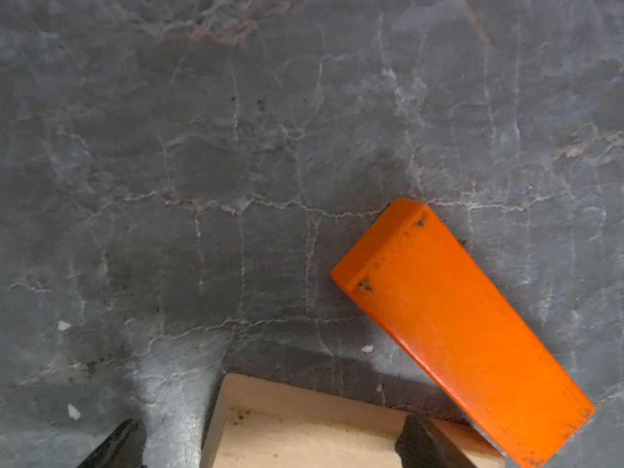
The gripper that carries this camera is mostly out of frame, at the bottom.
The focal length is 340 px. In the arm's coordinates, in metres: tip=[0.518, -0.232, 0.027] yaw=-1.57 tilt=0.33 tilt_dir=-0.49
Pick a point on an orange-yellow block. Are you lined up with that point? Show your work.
Orange-yellow block: pixel (408, 273)
Spot straight below the gripper: (273, 441)
Offset right in the picture ≈ 0.032 m
Offset up in the picture ≈ 0.046 m
Picture right, in the arm's axes = (cos(yaw), sin(yaw)) = (cos(-1.57), sin(-1.57)) = (0.001, -1.000)
Picture up, in the arm's axes = (-sin(yaw), cos(yaw)) = (1.000, 0.001)
Move = offset right × picture right + offset up × picture up = 0.032 × (0.001, -1.000) + 0.046 × (1.000, 0.001) = (0.046, -0.032) m
Target = tip + move = (0.518, -0.232) + (0.046, -0.032) = (0.564, -0.264) m
Distance to move = √(0.046² + (-0.032)²) = 0.056 m
Lined up (within 0.02 m)? 0.056 ≥ 0.02, so no
